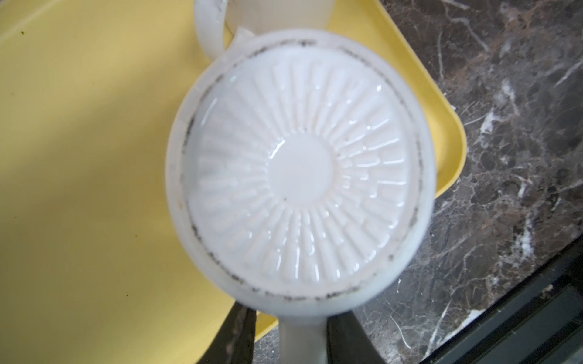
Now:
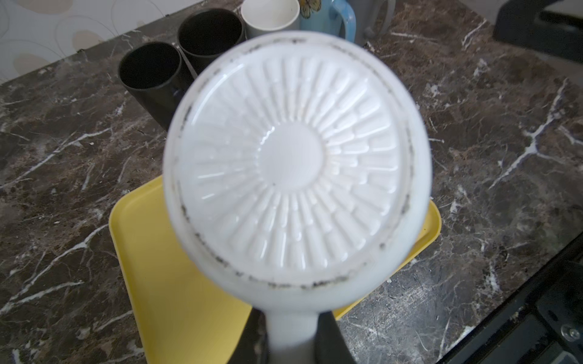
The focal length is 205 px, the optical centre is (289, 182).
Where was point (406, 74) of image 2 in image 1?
out of view
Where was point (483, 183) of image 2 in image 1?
[548, 74]
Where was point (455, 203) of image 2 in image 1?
[492, 115]
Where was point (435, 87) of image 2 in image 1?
out of view
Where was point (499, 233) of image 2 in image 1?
[553, 165]
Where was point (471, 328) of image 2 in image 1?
[479, 312]
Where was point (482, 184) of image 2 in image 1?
[545, 78]
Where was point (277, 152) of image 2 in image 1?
moved
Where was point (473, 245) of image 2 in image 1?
[507, 188]
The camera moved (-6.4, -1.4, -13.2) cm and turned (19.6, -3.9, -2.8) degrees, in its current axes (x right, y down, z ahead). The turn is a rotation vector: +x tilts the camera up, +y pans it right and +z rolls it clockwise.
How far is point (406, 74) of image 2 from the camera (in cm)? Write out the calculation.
In image 1: out of view, so can't triangulate
Depth ≈ 36.4 cm
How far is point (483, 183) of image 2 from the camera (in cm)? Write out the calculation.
In image 1: (548, 74)
Lens distortion: small, but non-square pixels can throw off triangulation
Depth ≈ 29.3 cm
